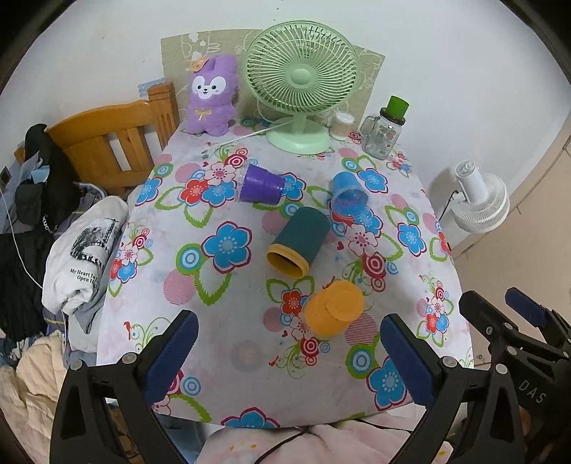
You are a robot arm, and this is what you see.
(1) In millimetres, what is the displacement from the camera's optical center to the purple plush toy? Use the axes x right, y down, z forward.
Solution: (-184, -368, 423)
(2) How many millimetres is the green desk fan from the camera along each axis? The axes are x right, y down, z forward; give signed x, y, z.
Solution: (25, -298, 313)
